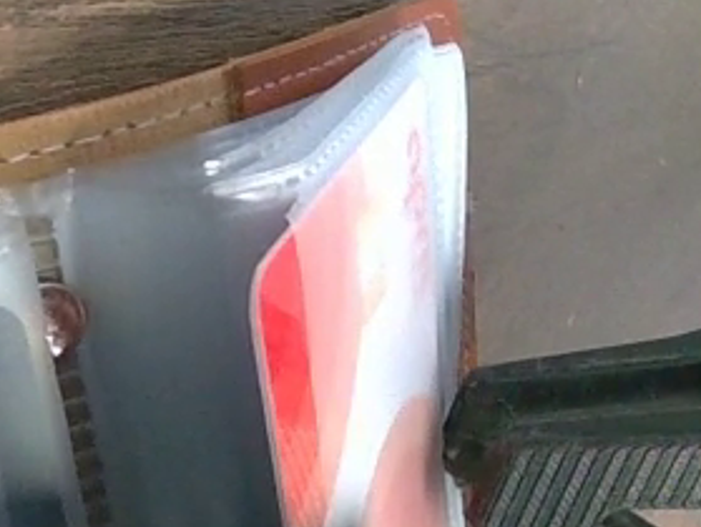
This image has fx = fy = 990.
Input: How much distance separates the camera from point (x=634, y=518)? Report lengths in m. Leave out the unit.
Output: 0.129
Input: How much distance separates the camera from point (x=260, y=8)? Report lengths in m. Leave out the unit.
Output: 0.107
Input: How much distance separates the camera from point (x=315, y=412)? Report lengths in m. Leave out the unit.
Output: 0.085
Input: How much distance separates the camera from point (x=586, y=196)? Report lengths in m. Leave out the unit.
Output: 0.211
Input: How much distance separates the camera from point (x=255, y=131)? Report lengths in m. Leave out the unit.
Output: 0.090
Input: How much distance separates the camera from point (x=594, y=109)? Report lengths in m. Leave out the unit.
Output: 0.210
